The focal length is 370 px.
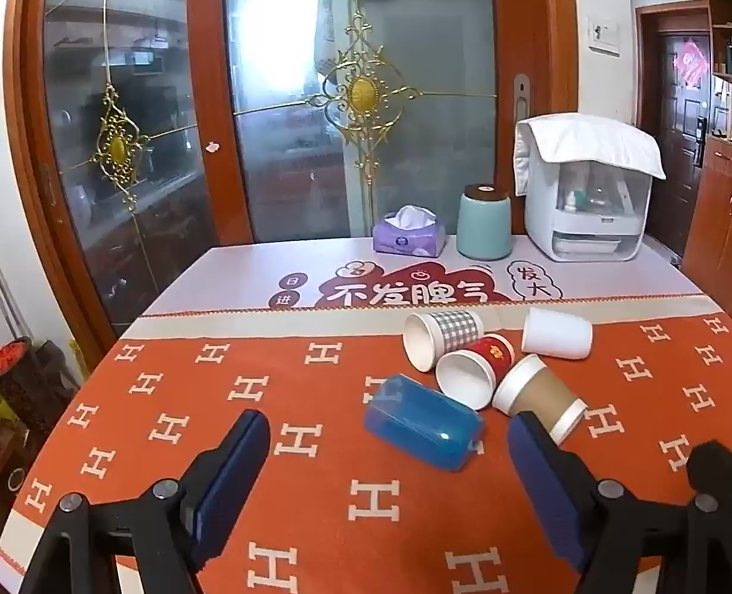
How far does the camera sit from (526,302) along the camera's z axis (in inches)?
22.79

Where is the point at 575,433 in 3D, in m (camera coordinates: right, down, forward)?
(0.232, 0.152, 0.342)

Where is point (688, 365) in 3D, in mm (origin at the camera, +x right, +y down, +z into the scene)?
(485, 99, 388)

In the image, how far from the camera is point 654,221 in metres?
2.698

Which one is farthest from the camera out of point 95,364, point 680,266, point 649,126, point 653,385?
point 649,126

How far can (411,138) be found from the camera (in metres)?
0.788

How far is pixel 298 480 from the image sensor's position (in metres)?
0.334

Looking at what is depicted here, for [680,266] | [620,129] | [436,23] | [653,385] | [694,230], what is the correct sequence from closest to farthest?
1. [653,385]
2. [620,129]
3. [436,23]
4. [694,230]
5. [680,266]

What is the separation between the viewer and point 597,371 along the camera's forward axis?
418 mm

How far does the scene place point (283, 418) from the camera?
41.0cm

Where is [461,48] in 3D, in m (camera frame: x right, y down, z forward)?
(0.201, -0.561, 0.664)

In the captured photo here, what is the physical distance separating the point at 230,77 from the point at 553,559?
101.1cm

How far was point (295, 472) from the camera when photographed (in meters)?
0.344

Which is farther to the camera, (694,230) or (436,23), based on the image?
(694,230)

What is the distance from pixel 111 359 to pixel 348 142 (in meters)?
0.669

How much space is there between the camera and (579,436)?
1.107ft

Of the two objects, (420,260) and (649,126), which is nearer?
(420,260)

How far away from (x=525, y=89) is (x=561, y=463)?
85.0cm

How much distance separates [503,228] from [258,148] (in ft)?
1.915

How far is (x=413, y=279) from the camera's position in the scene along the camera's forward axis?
0.673 m

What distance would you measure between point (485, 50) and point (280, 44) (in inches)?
18.11

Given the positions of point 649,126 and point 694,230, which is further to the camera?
point 649,126

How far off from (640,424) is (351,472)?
0.345 m
